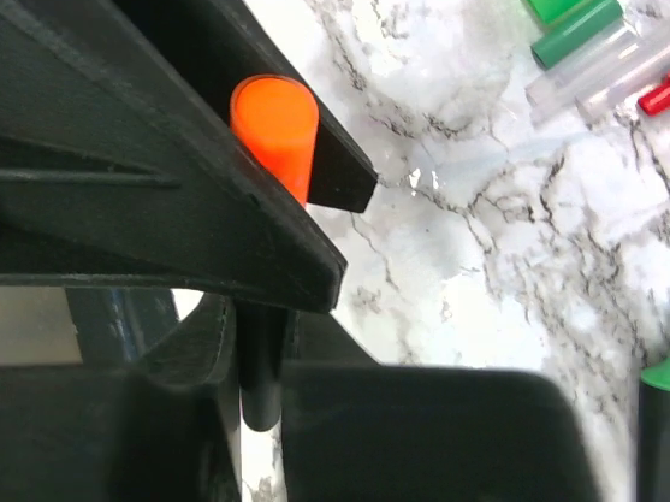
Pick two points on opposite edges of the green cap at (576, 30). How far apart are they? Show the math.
Actual size ~ 1.2 cm
Endpoints: (566, 16), (585, 41)
Apparent size = sqrt((585 - 566)**2 + (41 - 16)**2) = 31 px
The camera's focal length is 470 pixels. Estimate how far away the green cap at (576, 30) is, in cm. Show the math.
Distance from the camera = focal length * actual size / apparent size = 470 * 1.2 / 31 = 18.2 cm
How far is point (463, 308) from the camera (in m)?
0.218
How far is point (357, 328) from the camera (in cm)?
24.9
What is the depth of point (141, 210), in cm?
8.0
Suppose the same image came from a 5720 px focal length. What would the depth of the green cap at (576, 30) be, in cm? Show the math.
Distance from the camera = focal length * actual size / apparent size = 5720 * 1.2 / 31 = 221.4 cm
